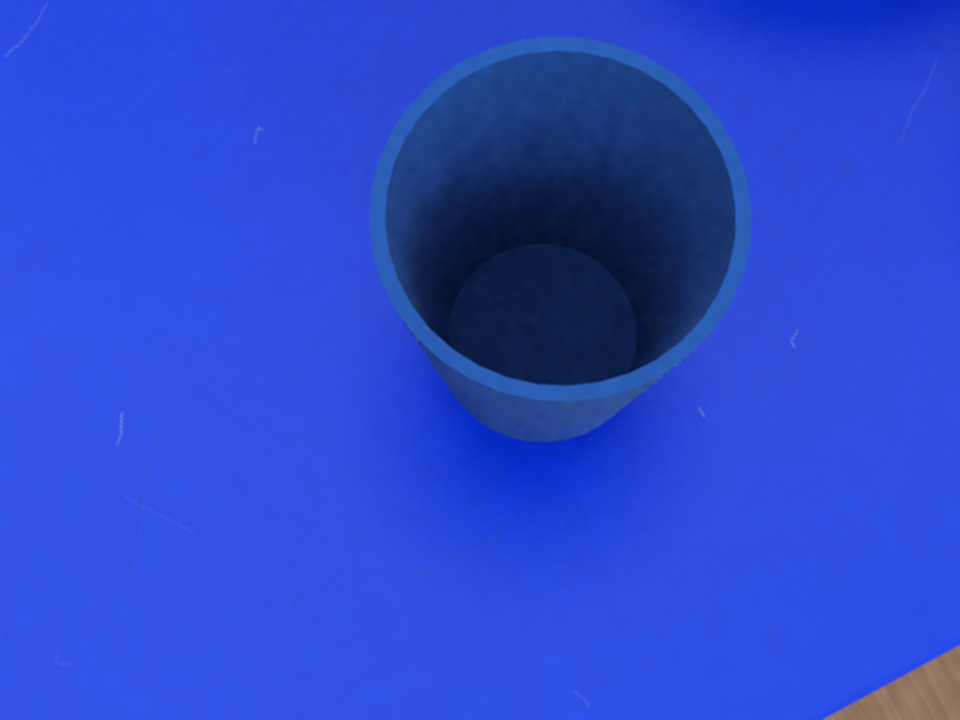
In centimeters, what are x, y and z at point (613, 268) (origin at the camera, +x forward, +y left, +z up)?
(44.2, -3.2, 2.2)

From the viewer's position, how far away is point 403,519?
0.43 metres

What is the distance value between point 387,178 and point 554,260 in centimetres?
9.9

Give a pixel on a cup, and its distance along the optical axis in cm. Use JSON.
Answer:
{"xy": [558, 230], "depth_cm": 43.9}

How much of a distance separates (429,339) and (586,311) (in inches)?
4.06

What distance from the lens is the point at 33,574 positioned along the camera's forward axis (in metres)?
0.43

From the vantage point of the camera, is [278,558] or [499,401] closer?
[499,401]

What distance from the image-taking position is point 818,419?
0.44 m

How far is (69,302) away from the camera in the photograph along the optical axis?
17.60 inches

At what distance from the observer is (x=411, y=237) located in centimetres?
38.2

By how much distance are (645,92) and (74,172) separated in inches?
6.30

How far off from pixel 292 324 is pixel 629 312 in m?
0.08

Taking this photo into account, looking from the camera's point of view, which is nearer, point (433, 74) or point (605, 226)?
point (605, 226)

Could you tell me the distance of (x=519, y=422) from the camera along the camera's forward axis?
15.61 inches

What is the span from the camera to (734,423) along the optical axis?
441 mm

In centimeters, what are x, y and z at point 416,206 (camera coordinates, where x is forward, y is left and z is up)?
(38.0, 1.3, 3.2)

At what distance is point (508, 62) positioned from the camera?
36.1cm

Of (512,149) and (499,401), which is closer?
(499,401)
